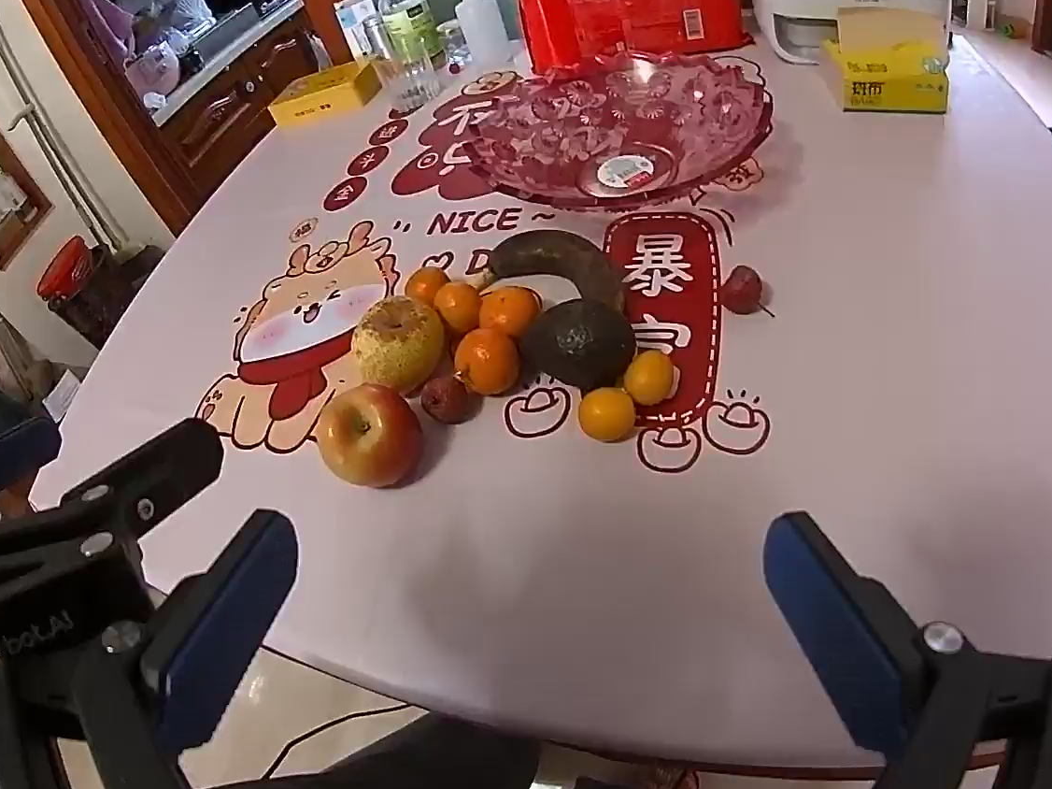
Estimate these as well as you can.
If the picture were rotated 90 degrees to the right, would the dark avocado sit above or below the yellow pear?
below

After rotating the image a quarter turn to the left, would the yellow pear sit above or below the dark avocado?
below

